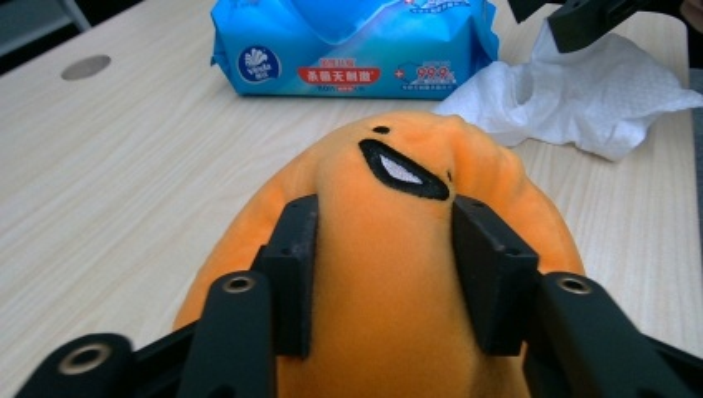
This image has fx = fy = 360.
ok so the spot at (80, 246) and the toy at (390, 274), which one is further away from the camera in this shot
The spot at (80, 246)
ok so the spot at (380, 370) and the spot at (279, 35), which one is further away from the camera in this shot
The spot at (279, 35)
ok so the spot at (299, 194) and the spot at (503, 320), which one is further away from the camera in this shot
The spot at (299, 194)
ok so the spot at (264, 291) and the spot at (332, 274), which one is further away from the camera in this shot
The spot at (332, 274)
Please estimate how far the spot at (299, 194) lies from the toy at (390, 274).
0.051 metres
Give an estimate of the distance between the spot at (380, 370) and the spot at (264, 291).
0.033 metres
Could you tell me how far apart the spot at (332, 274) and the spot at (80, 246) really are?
0.207 metres
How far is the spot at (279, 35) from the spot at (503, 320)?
0.241 metres
